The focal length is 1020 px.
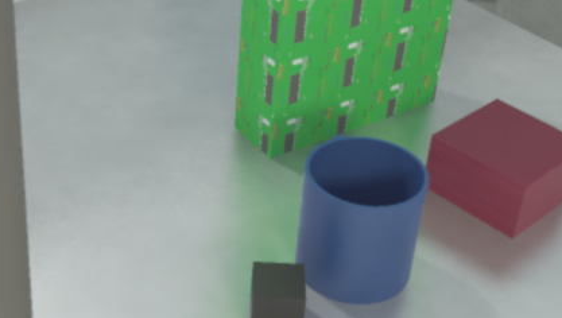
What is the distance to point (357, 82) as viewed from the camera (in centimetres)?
92.2

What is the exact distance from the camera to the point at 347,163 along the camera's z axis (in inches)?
31.13

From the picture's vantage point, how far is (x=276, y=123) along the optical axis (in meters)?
0.886

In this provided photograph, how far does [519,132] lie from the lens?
869 millimetres

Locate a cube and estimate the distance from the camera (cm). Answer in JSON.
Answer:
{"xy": [276, 299], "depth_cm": 70.4}

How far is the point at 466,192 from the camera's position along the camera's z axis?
2.797 feet

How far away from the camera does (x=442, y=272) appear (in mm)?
795

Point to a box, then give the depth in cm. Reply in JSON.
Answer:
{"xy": [504, 166], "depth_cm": 82.6}

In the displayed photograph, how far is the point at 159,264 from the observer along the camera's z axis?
778mm

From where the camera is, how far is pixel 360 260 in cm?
73.4

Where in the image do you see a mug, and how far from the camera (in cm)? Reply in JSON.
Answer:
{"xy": [353, 235], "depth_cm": 72.1}
